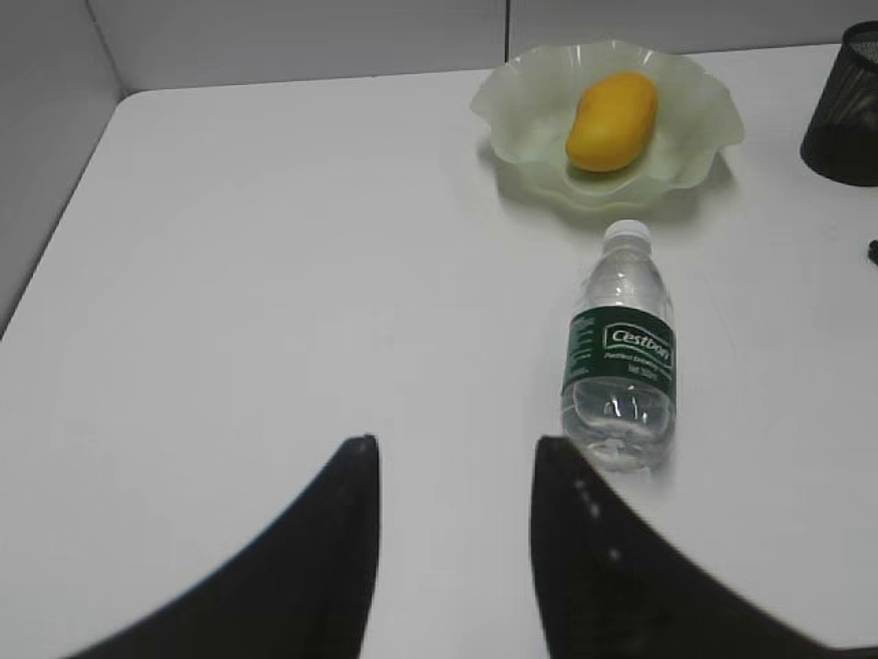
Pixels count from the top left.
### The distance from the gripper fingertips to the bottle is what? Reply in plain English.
The gap from the gripper tips to the bottle is around 0.25 meters.

